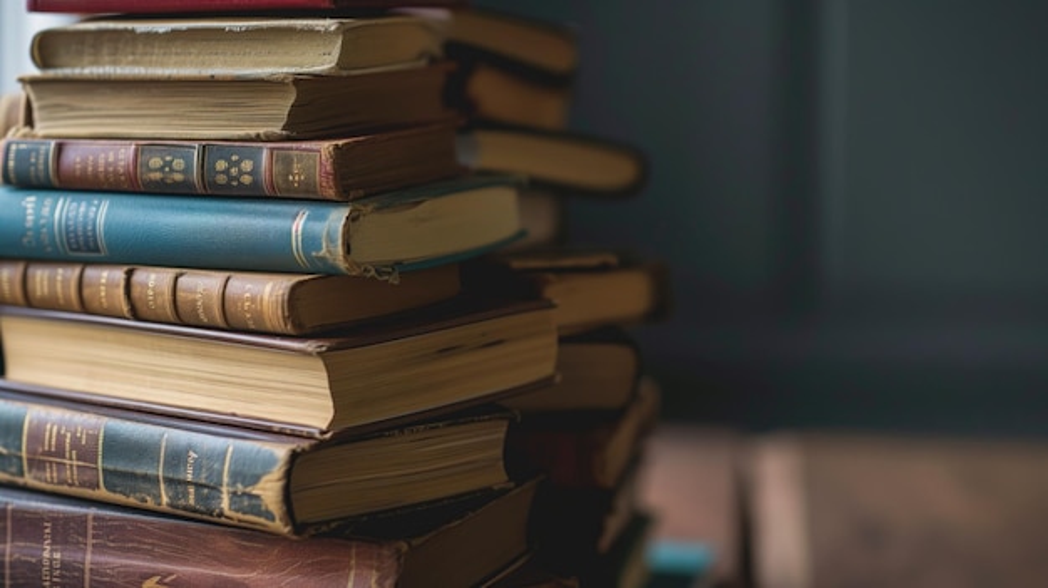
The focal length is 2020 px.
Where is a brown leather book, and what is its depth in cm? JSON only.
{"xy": [578, 283], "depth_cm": 101.0}
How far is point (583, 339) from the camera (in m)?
1.021
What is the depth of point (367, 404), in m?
0.856
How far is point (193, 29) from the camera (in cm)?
88.8
